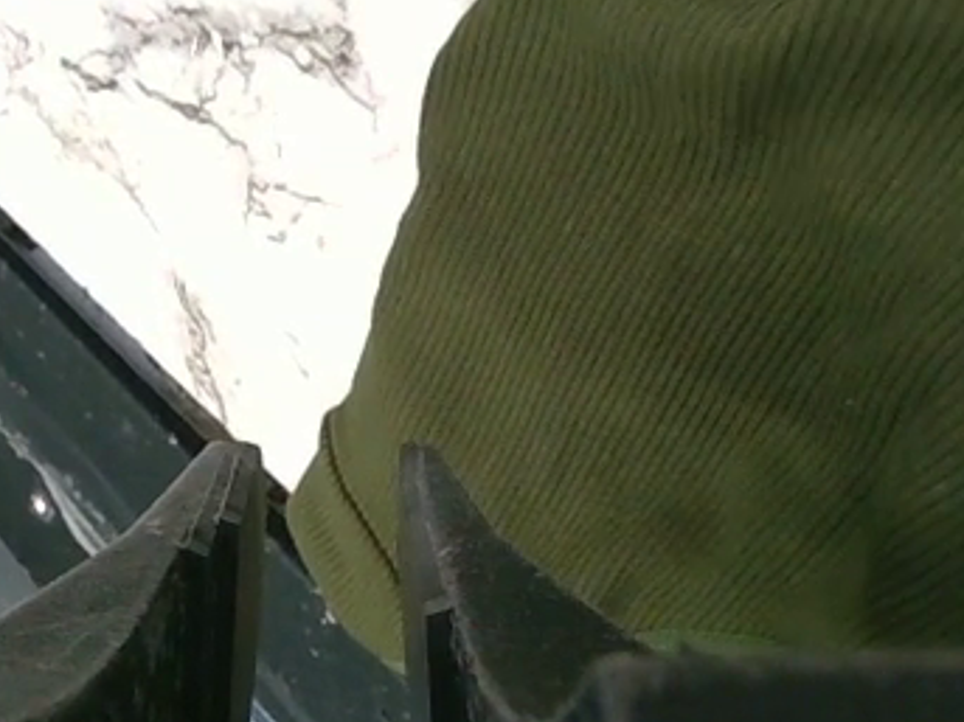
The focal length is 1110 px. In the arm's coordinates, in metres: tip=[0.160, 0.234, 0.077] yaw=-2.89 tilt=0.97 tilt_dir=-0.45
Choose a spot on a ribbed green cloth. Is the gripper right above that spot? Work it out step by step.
Ribbed green cloth: at (824, 287)
Where the gripper would land: (570, 375)
Offset right in the image ≈ 0.041 m
Offset up in the image ≈ 0.023 m
Image right, in the arm's axes = (cos(yaw), sin(yaw)) = (cos(-2.89), sin(-2.89)) = (-0.969, -0.249)
Image up, in the arm's axes = (-sin(yaw), cos(yaw)) = (0.249, -0.969)
Move = offset right * image right + offset up * image up = 0.041 * (-0.969, -0.249) + 0.023 * (0.249, -0.969) = (-0.034, -0.032) m
Target = tip + move = (0.160, 0.234) + (-0.034, -0.032) = (0.126, 0.202) m
Distance to move = sqrt((-0.034)^2 + (-0.032)^2) = 0.047 m
Lined up (within 0.02 m)? 0.047 >= 0.02, so no
